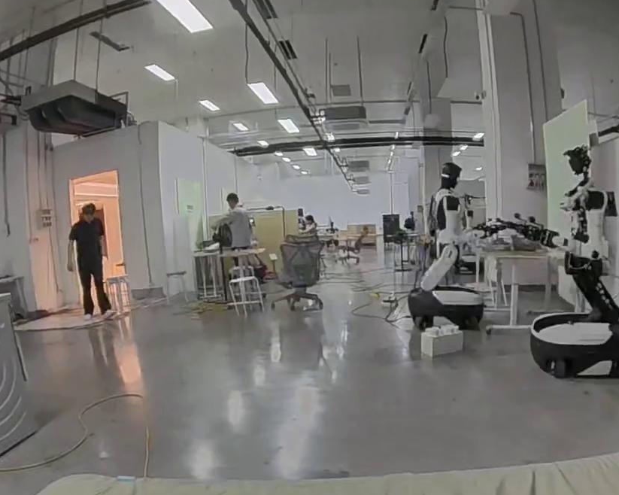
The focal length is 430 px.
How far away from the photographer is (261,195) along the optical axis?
7.325 metres

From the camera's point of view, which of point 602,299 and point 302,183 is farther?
point 302,183

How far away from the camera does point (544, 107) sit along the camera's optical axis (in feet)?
17.375

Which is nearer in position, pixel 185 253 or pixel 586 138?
pixel 586 138

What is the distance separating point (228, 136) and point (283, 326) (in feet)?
14.898

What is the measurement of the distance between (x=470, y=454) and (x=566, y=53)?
6928mm

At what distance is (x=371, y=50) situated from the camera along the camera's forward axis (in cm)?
728.6

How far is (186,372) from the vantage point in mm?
3233

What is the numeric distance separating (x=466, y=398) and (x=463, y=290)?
5.748 feet

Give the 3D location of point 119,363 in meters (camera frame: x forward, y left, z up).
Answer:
(3.622, 1.767, -0.986)

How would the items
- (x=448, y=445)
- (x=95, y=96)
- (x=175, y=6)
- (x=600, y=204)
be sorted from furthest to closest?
(x=95, y=96), (x=175, y=6), (x=600, y=204), (x=448, y=445)

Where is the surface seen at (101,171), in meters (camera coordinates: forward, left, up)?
(6.852, 3.535, 1.414)

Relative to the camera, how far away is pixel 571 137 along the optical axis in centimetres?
347.0

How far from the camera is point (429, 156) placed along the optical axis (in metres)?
6.662

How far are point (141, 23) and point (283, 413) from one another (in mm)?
6407

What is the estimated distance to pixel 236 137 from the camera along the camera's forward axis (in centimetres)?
777.2

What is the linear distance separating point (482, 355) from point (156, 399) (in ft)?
8.000

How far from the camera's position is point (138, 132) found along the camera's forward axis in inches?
268.35

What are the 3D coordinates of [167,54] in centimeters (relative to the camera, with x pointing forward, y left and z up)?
(683.2, 245.2, 338.9)

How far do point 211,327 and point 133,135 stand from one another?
3.977 metres

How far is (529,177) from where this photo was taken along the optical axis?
5297 mm

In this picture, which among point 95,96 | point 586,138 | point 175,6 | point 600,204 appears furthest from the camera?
point 95,96

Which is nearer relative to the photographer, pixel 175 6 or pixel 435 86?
pixel 175 6
